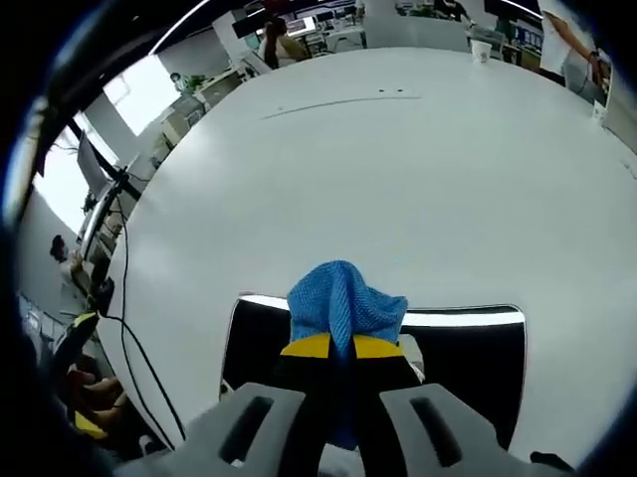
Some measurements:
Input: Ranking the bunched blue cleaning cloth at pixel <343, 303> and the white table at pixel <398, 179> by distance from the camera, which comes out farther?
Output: white table
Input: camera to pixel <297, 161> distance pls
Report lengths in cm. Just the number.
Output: 25.0
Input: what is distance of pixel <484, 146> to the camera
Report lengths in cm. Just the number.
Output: 18.8
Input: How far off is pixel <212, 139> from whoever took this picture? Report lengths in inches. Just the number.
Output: 16.2
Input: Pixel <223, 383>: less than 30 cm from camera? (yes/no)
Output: Yes
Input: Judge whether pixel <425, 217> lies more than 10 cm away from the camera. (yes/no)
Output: Yes
